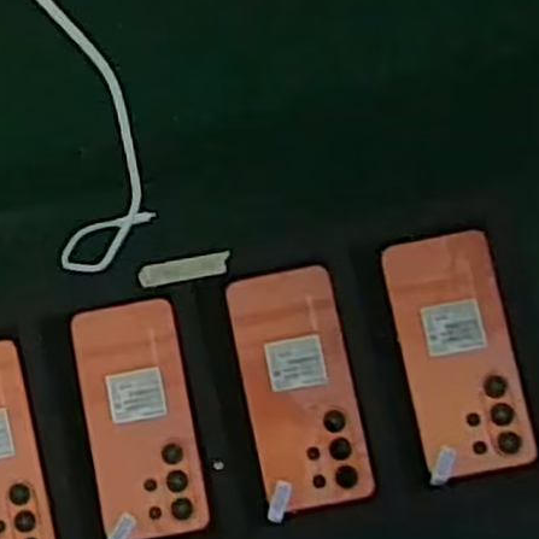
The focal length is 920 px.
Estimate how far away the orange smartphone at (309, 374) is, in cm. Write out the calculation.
Edge pixels: (275, 272), (325, 507)
Actual size across the view ≈ 17.2 cm
Size in pixels = sqrt((325 - 275)^2 + (507 - 272)^2) = 240 px
Distance from the camera = focal length * actual size / size in pixels = 920 * 17.2 / 240 = 65.9 cm
